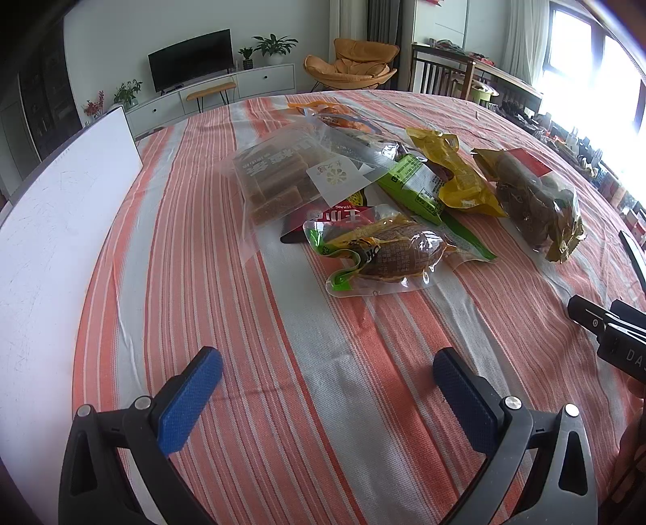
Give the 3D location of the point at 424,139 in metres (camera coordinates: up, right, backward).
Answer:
(0.152, 0.109, -0.230)

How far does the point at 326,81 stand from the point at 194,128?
1658mm

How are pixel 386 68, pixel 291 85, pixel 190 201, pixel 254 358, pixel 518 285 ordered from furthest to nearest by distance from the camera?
pixel 291 85 > pixel 386 68 > pixel 190 201 > pixel 518 285 > pixel 254 358

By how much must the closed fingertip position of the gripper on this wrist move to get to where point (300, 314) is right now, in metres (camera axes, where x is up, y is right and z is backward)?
(0.014, -0.013, -0.003)

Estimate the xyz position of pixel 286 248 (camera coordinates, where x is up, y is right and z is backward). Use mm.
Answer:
(19, -26, -161)

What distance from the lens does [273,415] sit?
0.10 meters

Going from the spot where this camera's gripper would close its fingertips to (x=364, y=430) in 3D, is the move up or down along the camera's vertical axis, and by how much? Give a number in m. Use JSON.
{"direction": "down", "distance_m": 0.035}

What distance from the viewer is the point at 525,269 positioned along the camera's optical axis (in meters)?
0.15

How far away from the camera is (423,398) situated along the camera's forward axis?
0.344ft

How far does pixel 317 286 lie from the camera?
14.4 centimetres

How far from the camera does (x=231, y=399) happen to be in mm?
105

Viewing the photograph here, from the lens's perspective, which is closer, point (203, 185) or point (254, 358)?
point (254, 358)

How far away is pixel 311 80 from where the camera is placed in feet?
6.94

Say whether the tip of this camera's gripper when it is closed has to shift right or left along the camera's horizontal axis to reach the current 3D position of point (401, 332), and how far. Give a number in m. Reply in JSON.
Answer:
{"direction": "right", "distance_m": 0.040}

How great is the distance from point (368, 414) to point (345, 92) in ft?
1.87

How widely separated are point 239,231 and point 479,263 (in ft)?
0.57

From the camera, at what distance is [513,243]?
0.17 metres

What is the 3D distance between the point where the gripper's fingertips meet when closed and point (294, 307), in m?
0.03

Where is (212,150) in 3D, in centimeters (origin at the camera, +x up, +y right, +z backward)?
(16.0, -14.3, -26.2)

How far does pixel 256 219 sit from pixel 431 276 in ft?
0.39

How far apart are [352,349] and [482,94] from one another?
235.1 centimetres

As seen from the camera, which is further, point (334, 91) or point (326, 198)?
point (334, 91)

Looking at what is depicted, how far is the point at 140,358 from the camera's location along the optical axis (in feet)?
0.37

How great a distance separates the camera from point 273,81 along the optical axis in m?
2.01

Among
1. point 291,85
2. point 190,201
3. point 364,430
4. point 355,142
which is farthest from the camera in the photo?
point 291,85

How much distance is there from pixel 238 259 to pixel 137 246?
105 mm

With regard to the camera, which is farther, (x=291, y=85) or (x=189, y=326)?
(x=291, y=85)
